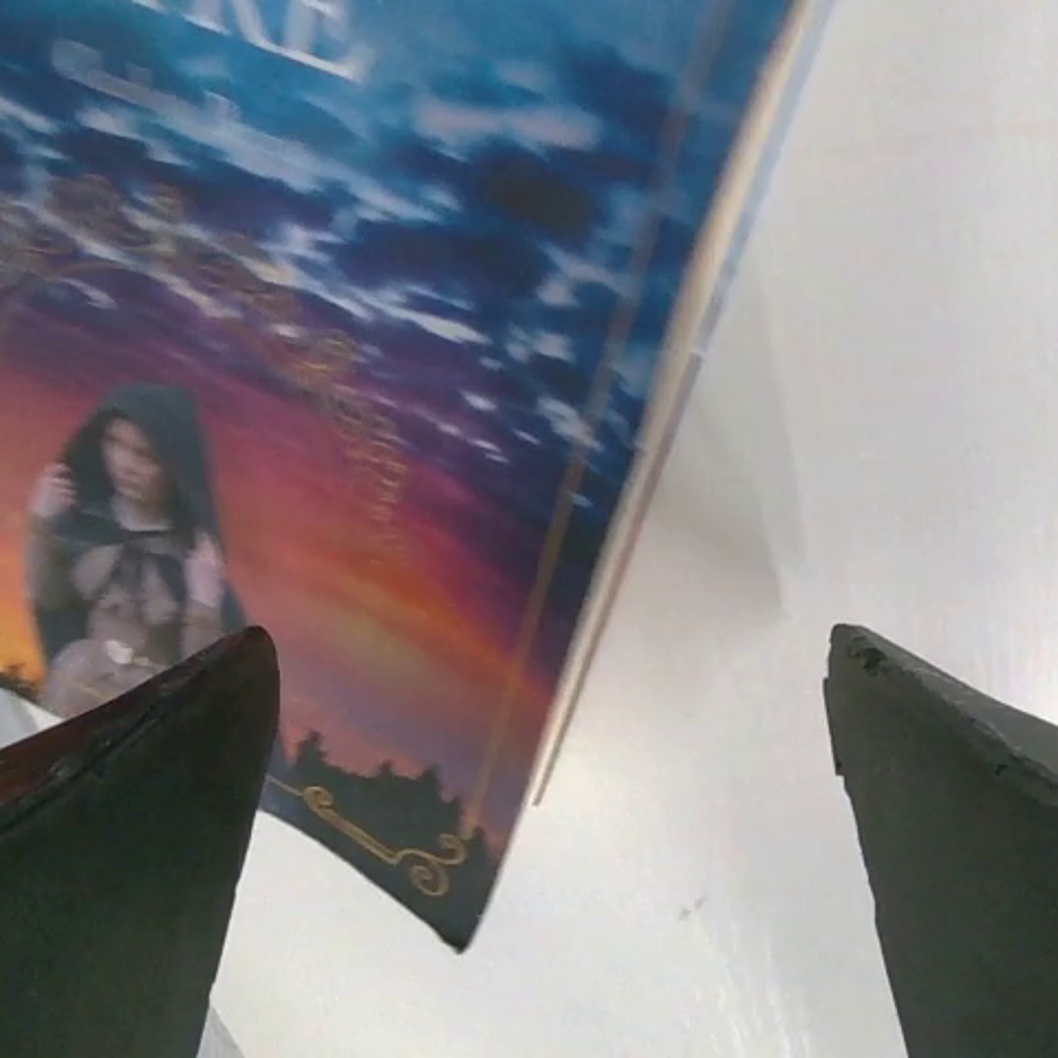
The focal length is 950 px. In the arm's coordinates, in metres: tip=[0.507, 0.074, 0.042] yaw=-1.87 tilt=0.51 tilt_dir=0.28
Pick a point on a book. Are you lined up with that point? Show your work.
Book: at (272, 263)
Spot straight below the gripper: (550, 645)
Error right in the picture: about -0.037 m
Error up in the picture: about 0.059 m
Picture right, in the arm's axes = (cos(yaw), sin(yaw)) = (cos(-1.87), sin(-1.87)) = (-0.295, -0.956)
Picture up, in the arm's axes = (-sin(yaw), cos(yaw)) = (0.956, -0.295)
Move = error right * picture right + error up * picture up = -0.037 * (-0.295, -0.956) + 0.059 * (0.956, -0.295) = (0.067, 0.018) m
New position = tip + move = (0.507, 0.074) + (0.067, 0.018) = (0.574, 0.092) m
Length of the move = sqrt(0.067^2 + 0.018^2) = 0.069 m
Lined up (within 0.02 m)? 0.069 >= 0.02, so no
